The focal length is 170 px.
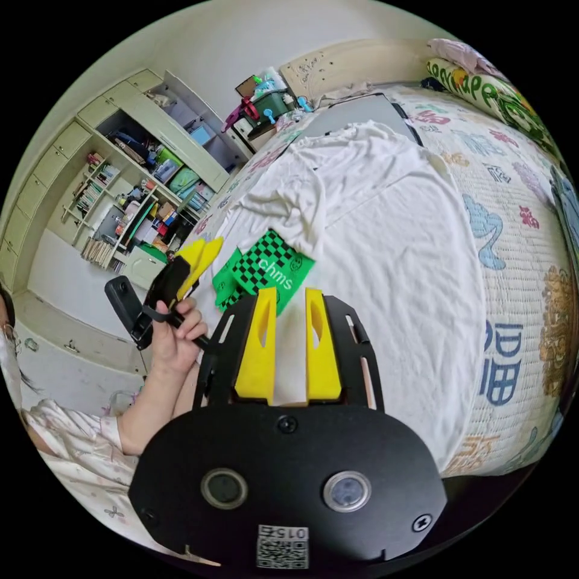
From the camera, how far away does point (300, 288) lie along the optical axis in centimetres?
27.9

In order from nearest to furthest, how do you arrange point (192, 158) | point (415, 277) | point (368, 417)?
point (368, 417) → point (415, 277) → point (192, 158)

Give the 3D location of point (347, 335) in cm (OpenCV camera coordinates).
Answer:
(3.0, 2.1, 8.3)

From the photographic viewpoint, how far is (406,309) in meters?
0.181

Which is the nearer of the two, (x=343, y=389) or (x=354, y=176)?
(x=343, y=389)

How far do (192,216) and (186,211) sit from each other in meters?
0.131

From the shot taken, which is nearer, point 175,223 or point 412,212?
point 412,212

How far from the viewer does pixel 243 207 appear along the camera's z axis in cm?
56.4

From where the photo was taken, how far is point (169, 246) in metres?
2.686

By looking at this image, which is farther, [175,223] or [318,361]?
[175,223]

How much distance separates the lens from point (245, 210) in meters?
0.538

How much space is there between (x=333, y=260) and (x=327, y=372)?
22.9 centimetres

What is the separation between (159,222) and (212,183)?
3.928 feet

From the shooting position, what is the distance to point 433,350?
5.71 inches

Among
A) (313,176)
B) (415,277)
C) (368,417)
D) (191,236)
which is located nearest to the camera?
(368,417)

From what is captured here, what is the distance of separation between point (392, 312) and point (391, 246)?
4.02 inches

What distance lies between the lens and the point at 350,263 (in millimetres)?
250

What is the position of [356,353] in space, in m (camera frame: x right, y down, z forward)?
(0.031, 0.028, 0.073)

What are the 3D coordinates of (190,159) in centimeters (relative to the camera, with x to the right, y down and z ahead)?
(-170.1, -230.5, 203.5)

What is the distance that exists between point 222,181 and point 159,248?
170.2cm

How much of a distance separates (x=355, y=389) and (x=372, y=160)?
426mm

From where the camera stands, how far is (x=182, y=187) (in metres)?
2.196

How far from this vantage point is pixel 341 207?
0.966ft
